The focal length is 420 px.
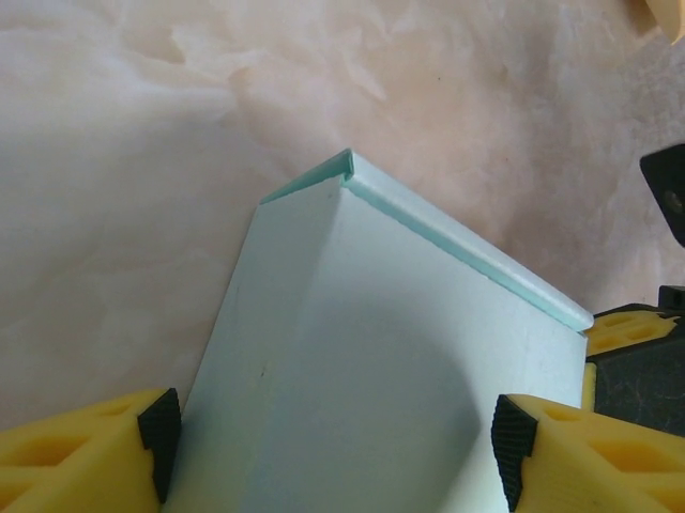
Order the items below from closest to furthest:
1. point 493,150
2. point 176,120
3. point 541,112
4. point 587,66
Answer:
point 176,120
point 493,150
point 541,112
point 587,66

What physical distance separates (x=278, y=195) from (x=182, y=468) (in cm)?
6.6

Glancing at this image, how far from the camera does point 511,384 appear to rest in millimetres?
108

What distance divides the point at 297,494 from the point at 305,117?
0.100 m

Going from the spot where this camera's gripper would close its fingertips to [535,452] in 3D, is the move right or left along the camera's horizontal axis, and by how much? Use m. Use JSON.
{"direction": "right", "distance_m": 0.036}

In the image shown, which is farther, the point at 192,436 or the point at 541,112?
the point at 541,112

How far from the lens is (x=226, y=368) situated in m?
0.090

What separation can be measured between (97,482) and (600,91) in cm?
31.2

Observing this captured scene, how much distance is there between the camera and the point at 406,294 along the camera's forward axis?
9.0 cm

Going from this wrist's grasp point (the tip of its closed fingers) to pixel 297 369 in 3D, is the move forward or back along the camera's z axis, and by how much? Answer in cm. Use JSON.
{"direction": "back", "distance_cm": 1.9}

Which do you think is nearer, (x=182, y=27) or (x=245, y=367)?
(x=245, y=367)

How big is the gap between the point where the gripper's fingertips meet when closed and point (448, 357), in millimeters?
28

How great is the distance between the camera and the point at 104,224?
0.093 m

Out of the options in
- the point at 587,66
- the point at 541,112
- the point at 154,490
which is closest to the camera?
the point at 154,490

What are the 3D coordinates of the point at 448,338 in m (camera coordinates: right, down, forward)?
(0.026, 0.018, 0.096)

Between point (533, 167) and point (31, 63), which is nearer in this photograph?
point (31, 63)

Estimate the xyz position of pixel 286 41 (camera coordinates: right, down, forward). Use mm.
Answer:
(-15, -66, 125)

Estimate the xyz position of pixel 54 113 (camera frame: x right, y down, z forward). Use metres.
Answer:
(-0.060, -0.031, 0.089)

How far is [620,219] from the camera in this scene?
0.841 ft

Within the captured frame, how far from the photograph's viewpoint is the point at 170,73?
10.5 centimetres

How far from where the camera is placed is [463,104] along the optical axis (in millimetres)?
174

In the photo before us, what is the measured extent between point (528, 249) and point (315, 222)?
141 millimetres

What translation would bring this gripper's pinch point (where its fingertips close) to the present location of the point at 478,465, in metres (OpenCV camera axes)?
(0.033, 0.015, 0.005)

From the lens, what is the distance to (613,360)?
5.11 inches

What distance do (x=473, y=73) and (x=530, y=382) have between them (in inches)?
5.21

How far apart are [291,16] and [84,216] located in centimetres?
8.5

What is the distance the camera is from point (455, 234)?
9.6 centimetres
